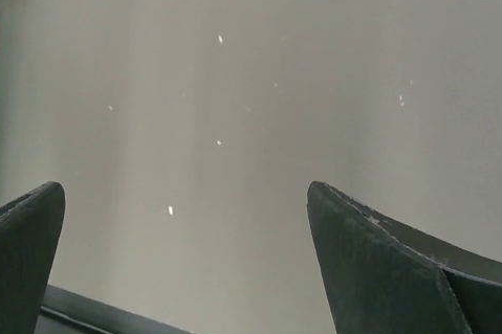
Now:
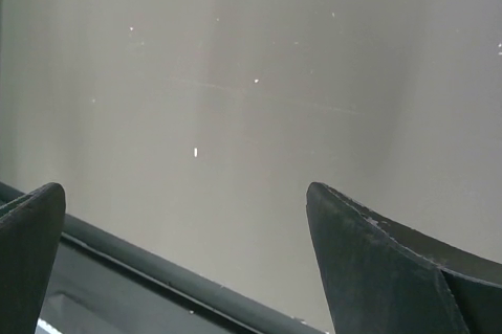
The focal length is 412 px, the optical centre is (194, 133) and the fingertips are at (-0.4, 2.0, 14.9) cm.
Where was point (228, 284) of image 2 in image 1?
out of view
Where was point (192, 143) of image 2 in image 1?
[167, 205]
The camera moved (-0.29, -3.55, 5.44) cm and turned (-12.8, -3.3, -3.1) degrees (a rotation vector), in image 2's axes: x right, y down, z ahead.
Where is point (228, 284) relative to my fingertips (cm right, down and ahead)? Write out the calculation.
Same point in image 1: out of view, so can't triangulate
Estimated depth ~ 38.4 cm
Right of the camera = (x - centre x) * depth / focal length = (228 - 194) * 38.4 / 412 = 3.2 cm
Down from the camera = (y - centre y) * depth / focal length = (284 - 133) * 38.4 / 412 = 14.1 cm
Offset = (right, down, depth) - fingertips = (3.2, 14.1, 38.4) - (-0.4, 2.0, 14.9) = (3.6, 12.1, 23.5) cm
Would closing now pinch that exact spot? no
